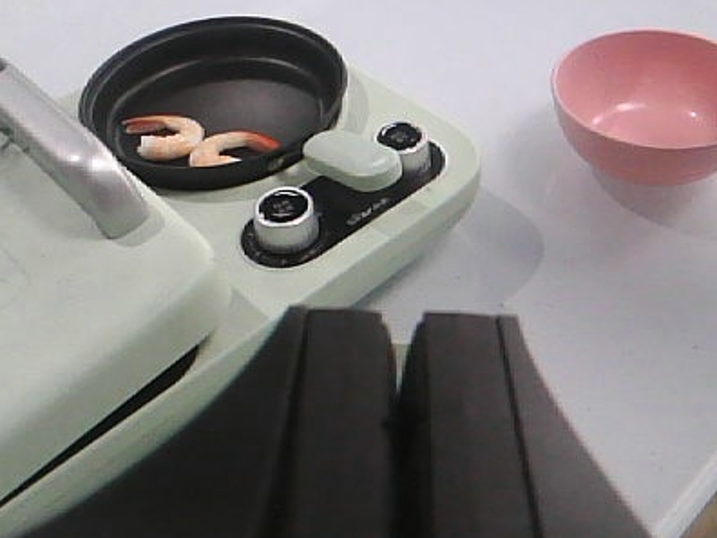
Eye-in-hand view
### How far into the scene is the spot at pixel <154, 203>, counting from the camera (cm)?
about 43.1 centimeters

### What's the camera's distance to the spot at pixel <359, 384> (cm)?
about 9.9 centimeters

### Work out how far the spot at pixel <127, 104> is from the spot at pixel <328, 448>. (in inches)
about 21.0 inches

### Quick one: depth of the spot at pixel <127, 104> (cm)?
about 58.5 centimeters

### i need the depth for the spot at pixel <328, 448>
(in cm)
about 8.8 centimeters

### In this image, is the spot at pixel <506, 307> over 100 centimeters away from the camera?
no

